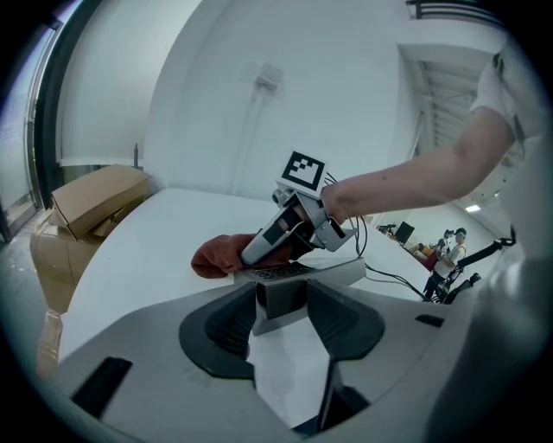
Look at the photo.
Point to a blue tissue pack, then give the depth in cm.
no blue tissue pack visible
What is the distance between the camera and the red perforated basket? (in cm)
not in frame
